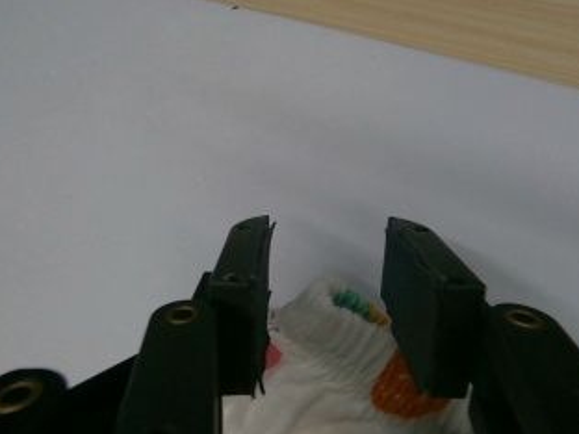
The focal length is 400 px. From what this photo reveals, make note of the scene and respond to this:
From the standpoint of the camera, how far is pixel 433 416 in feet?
0.285

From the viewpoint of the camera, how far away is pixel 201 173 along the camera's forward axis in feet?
0.535

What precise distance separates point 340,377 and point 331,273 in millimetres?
36

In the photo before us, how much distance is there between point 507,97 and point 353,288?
9.7cm

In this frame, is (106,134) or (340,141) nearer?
(340,141)

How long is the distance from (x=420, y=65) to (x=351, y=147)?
0.166 feet

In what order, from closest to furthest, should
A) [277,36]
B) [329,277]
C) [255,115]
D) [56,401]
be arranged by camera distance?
[56,401], [329,277], [255,115], [277,36]

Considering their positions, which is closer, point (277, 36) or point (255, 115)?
point (255, 115)

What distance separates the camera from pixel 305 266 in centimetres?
13.5

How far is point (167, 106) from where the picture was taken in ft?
0.610

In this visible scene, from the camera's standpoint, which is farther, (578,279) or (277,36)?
(277,36)

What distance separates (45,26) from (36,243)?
0.154 m

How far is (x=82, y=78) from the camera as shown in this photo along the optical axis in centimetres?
20.8

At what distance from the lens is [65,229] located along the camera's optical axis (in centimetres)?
16.1

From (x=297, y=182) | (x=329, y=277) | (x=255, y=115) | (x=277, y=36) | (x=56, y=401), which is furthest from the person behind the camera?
(x=277, y=36)

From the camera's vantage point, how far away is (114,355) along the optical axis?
13.0 centimetres

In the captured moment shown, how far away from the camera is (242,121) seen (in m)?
0.173

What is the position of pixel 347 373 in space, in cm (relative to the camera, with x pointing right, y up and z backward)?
(1.5, -4.1, -10.5)

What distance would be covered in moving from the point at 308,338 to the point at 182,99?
13.0cm

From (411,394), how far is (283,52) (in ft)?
0.509

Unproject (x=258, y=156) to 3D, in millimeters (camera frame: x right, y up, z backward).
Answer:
(-12, 24, -162)

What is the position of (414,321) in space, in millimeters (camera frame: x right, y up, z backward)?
(24, -20, -77)

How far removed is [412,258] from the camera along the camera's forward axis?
0.264ft
